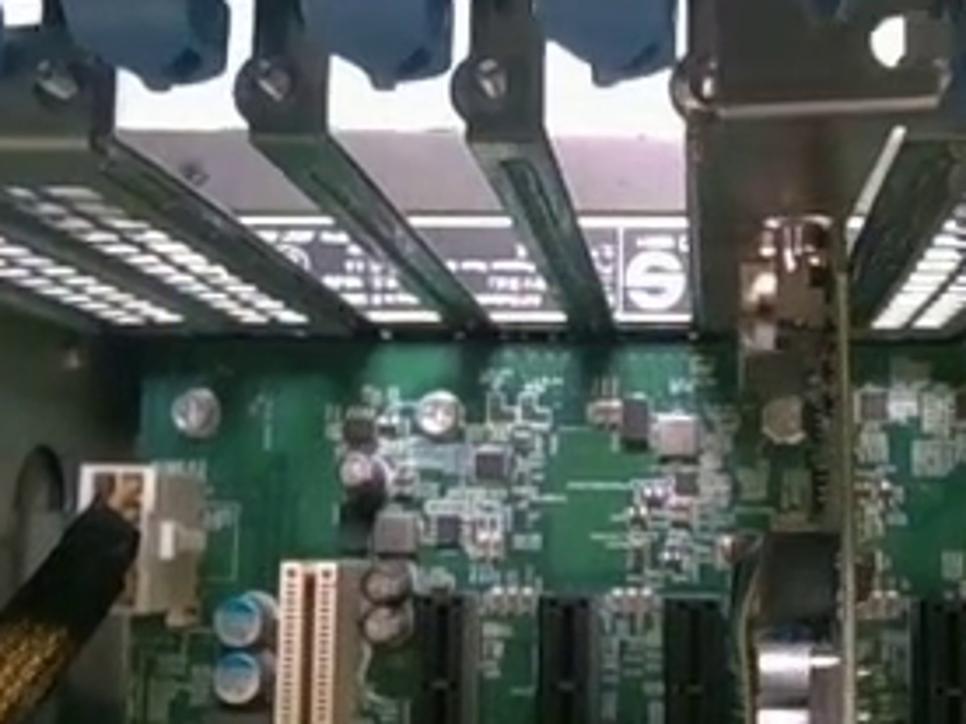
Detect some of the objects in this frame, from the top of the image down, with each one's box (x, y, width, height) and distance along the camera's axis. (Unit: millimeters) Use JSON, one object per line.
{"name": "cylindrical capacitor", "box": [210, 591, 66, 60], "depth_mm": 226}
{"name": "cylindrical capacitor", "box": [210, 651, 60, 56], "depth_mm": 224}

